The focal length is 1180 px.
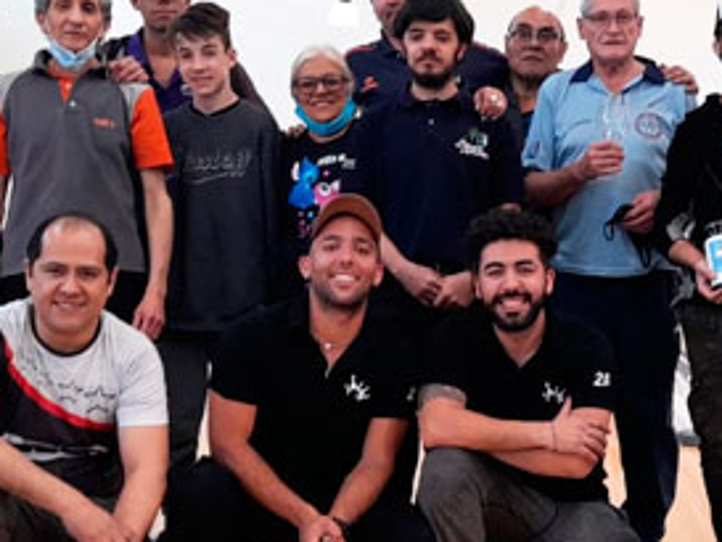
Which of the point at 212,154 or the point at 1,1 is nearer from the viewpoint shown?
the point at 212,154

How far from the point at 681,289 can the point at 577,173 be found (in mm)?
385

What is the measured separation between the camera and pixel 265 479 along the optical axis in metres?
2.54

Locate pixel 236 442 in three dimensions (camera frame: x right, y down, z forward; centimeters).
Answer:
(-27, 38, 261)

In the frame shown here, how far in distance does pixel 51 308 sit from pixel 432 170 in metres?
0.97

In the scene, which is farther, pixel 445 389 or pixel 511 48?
pixel 511 48

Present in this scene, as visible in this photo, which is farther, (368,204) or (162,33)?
(162,33)

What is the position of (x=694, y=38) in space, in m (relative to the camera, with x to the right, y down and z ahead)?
(3.53, -2.46, 12.34)

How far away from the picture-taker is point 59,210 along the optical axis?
2864 millimetres

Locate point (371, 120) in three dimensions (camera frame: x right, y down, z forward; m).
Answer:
(0.03, -0.37, 2.96)

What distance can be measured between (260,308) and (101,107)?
2.04 ft

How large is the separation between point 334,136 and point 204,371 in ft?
2.33

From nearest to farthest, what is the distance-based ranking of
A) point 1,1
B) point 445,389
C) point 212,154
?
point 445,389
point 212,154
point 1,1

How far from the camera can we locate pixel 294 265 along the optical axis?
3.10 m

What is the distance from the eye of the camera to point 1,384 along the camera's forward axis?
2456 mm

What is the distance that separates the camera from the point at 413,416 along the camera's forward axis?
267cm

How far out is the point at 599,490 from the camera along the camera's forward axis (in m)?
2.69

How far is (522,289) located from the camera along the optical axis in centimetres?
255

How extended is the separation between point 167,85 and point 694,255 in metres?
1.57

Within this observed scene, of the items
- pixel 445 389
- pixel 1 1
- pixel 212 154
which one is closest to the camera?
pixel 445 389

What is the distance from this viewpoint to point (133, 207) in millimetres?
2983

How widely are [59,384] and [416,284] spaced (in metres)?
0.86

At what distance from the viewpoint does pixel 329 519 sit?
2468 millimetres
